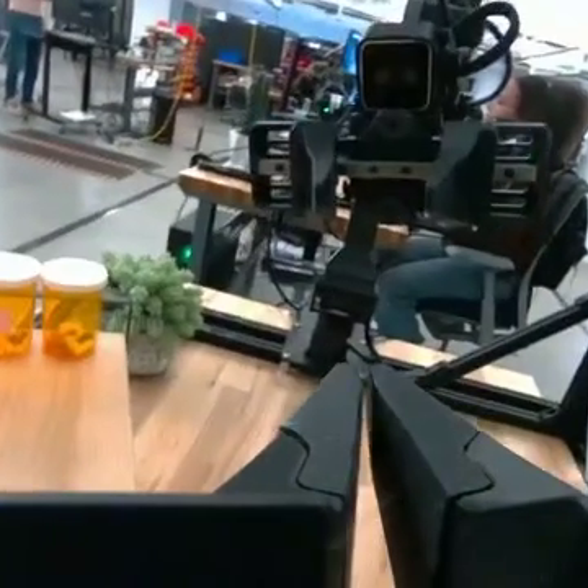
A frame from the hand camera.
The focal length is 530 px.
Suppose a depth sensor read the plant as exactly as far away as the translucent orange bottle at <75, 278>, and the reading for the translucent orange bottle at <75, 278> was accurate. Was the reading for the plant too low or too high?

too low

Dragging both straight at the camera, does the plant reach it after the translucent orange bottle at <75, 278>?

yes

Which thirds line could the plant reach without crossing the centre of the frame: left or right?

left

